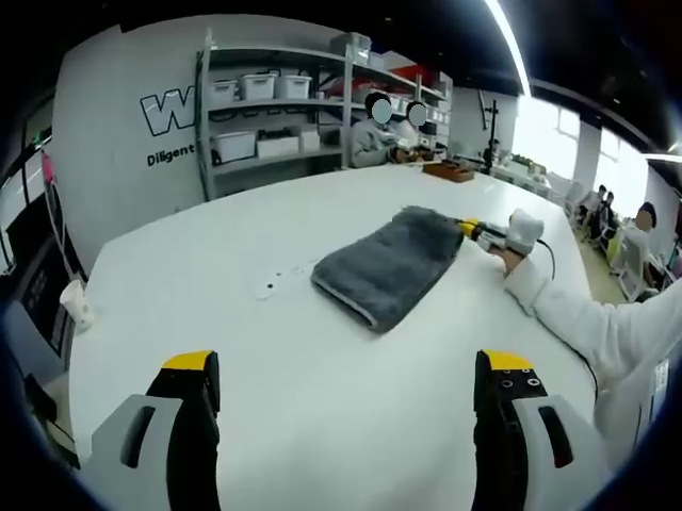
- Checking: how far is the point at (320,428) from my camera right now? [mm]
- 182 mm
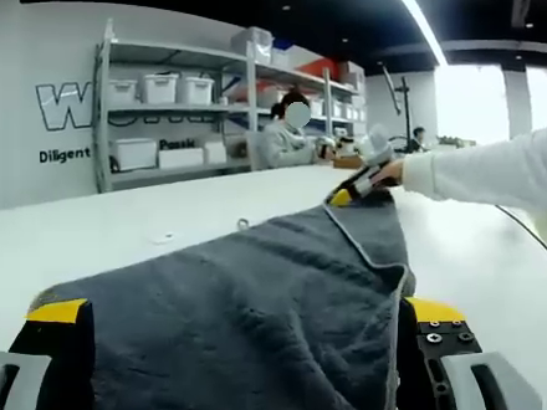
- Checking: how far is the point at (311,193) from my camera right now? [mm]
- 789 mm
